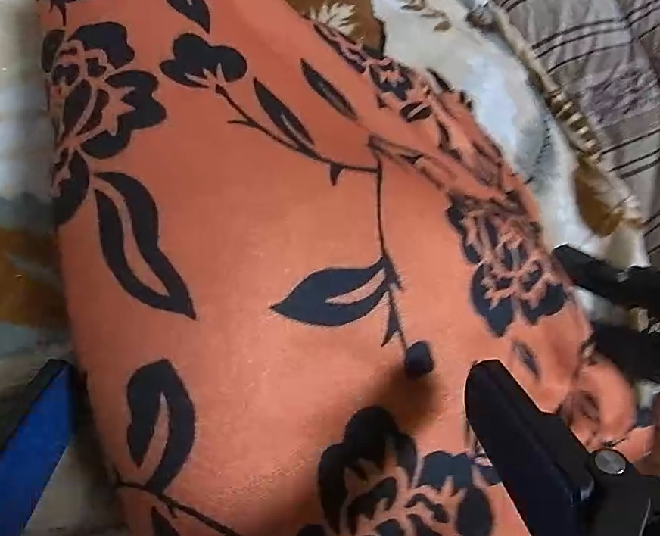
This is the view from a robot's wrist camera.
distance camera to the spot at [341, 516]: 9.6 cm
the spot at [608, 174] distance from viewpoint: 44.7 cm
true distance the spot at [576, 420] to the spot at [465, 521]: 7.9 cm
the spot at [649, 263] to the spot at [608, 174] straight line: 13.7 cm
the spot at [576, 420] or the spot at [496, 115] in front: the spot at [576, 420]
the spot at [649, 263] depth: 48.3 cm
